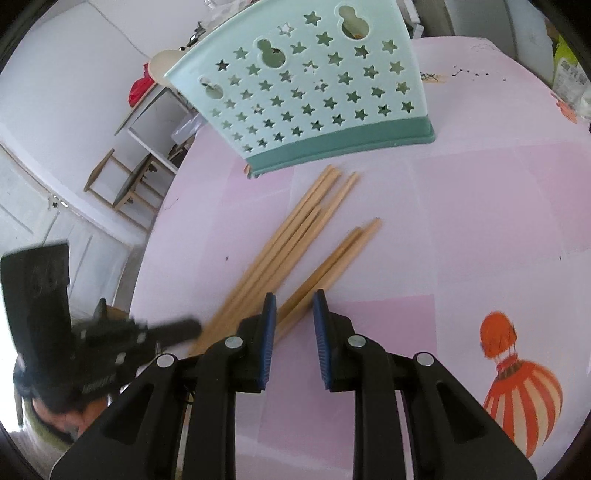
Which lies at a shorter distance from the camera: pixel (248,216) or pixel (274,65)?
A) pixel (274,65)
B) pixel (248,216)
Answer: A)
Pixel (248,366) further away than pixel (332,202)?
A) No
B) Yes
Answer: A)
does pixel (209,93) sit closer to the lens than pixel (129,129) does
A) No
B) Yes
Answer: B)
Can you tell how far pixel (358,214) is from the camera?
A) 4 in
B) 6 in
Answer: B)
